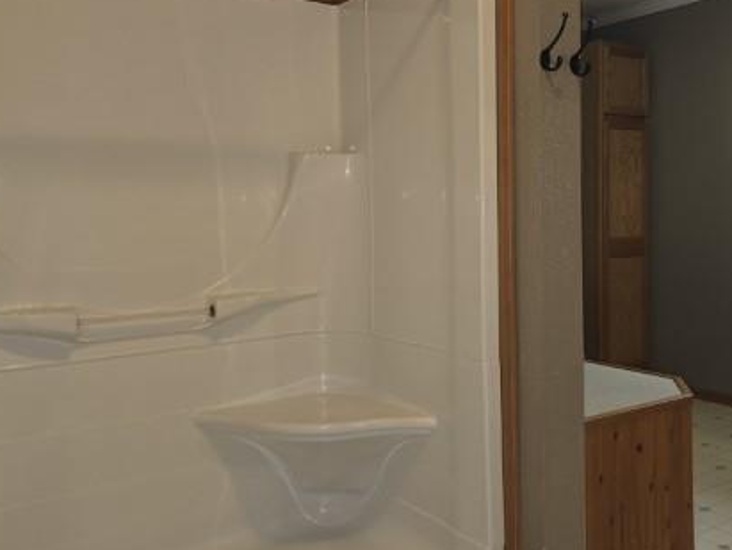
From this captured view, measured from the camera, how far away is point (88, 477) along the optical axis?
2043 mm

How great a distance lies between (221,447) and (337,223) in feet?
2.59

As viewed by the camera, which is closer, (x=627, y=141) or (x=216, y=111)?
(x=216, y=111)

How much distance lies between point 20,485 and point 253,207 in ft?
3.25

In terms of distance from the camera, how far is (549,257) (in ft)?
5.92

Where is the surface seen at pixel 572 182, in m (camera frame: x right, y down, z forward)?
(0.55, -0.25, 1.83)

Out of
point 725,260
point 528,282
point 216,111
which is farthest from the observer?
point 725,260

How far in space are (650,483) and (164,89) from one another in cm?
187

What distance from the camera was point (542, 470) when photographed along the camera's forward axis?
1841mm

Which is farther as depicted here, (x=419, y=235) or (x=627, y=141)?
(x=627, y=141)

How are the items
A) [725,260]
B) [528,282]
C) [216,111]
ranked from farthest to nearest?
[725,260] → [216,111] → [528,282]

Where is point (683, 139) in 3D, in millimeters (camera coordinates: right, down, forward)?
(1969, -840, 4209)

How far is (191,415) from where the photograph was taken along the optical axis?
7.18 ft

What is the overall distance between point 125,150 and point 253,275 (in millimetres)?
530

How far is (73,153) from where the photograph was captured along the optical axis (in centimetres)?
202

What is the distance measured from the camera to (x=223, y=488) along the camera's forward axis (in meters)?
2.23

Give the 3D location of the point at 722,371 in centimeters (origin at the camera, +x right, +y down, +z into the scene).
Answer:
(214, 58, 410)

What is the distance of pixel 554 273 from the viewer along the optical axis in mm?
1817

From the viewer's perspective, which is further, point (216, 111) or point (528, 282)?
point (216, 111)

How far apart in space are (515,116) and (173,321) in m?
1.15

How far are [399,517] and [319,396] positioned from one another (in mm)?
464

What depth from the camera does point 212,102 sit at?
2219mm

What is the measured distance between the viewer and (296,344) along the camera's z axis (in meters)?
2.37
